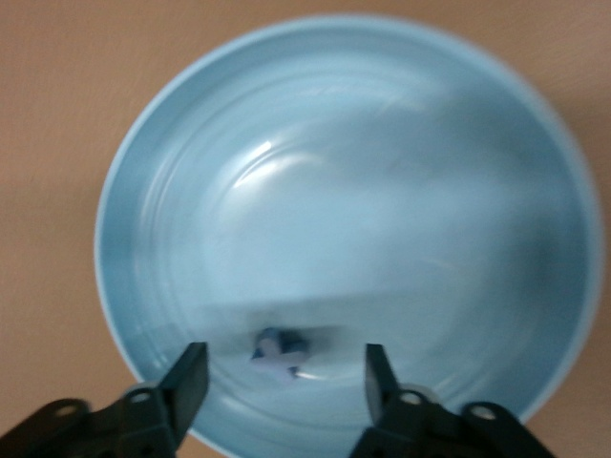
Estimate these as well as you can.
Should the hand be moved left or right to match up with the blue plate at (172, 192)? The blue plate at (172, 192)? left.
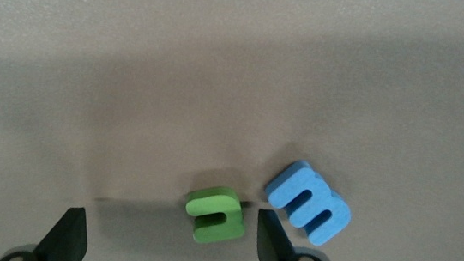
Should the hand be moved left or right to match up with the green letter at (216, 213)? The green letter at (216, 213)? right.
